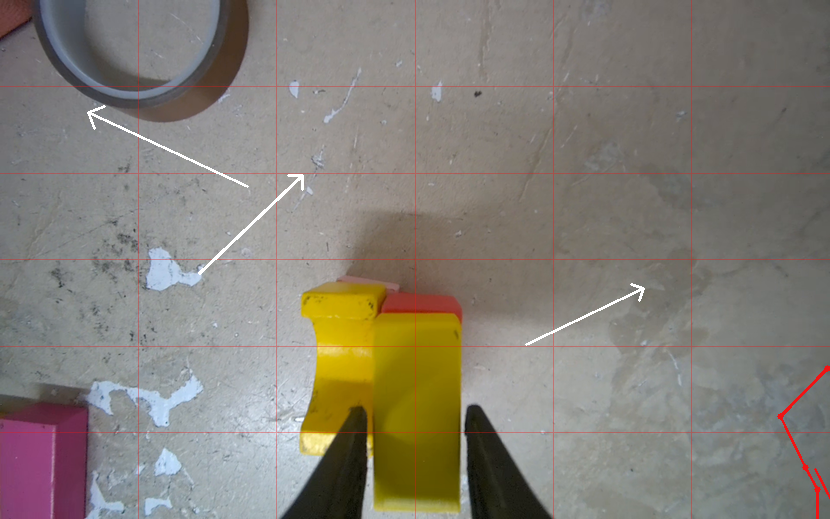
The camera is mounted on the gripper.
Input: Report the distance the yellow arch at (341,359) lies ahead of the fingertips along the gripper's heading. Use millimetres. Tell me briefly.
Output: Estimated 31mm.
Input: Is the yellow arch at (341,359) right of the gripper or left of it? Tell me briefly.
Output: Going by the photo, left.
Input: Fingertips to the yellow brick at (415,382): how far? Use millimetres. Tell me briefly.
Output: Distance is 15mm.
